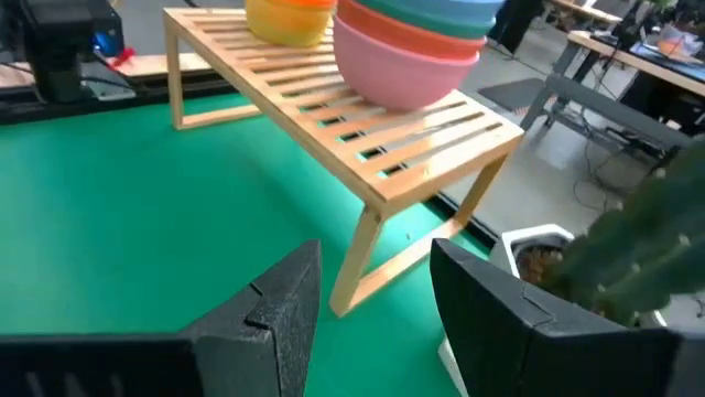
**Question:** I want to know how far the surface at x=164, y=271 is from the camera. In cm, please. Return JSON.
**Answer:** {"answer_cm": 38.3}

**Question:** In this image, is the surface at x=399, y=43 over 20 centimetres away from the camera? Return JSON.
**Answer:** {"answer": true}

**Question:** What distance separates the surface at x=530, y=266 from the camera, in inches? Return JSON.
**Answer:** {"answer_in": 11.5}

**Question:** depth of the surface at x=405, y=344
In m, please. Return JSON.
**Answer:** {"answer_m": 0.373}

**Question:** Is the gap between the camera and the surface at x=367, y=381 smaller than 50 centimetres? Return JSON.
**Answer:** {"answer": true}

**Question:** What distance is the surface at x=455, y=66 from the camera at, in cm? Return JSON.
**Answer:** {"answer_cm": 33.6}

